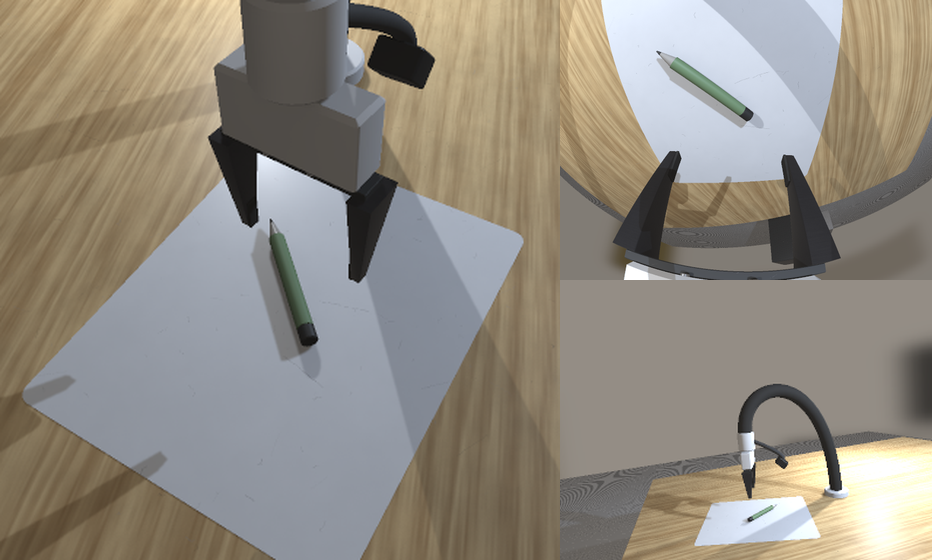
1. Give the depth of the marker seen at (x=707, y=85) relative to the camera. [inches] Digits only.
6.8
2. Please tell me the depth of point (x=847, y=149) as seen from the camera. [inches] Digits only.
10.6
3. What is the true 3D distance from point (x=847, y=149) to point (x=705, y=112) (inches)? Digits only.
10.3
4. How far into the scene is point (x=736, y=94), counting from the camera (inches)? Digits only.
7.7
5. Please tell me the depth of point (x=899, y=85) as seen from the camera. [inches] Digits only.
6.9
